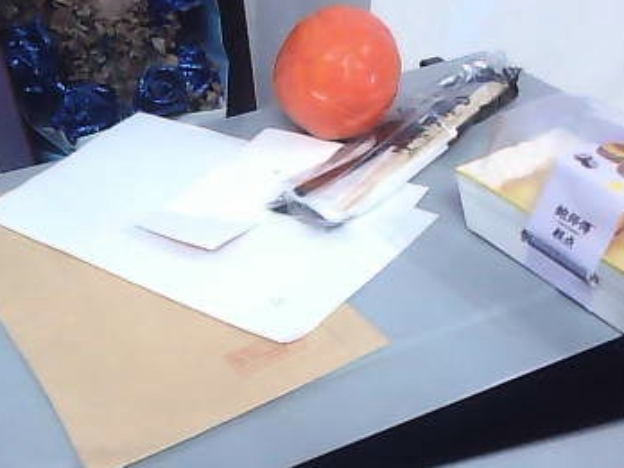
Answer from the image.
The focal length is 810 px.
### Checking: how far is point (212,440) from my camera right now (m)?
About 0.318 m from the camera.

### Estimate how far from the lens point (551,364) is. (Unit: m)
Depth: 0.361 m.

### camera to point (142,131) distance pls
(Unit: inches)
The depth is 20.8 in.

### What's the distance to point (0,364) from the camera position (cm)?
Point (0,364) sits about 35.1 cm away.

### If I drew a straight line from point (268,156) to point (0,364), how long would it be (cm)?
Looks like 21.3 cm.

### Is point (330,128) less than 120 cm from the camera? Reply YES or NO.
YES.

